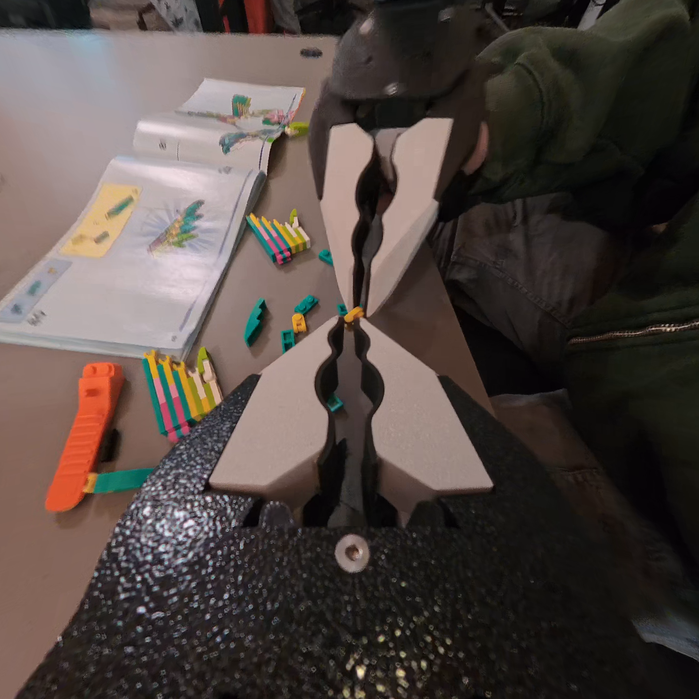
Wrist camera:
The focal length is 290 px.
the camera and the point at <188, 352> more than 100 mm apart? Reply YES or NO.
YES.
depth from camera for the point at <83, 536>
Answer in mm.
132 mm.
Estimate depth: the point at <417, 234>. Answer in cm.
14.4 cm.
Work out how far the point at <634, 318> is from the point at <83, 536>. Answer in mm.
364 mm.
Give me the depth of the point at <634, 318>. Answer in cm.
22.2 cm.
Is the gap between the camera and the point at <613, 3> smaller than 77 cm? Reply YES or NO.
NO.
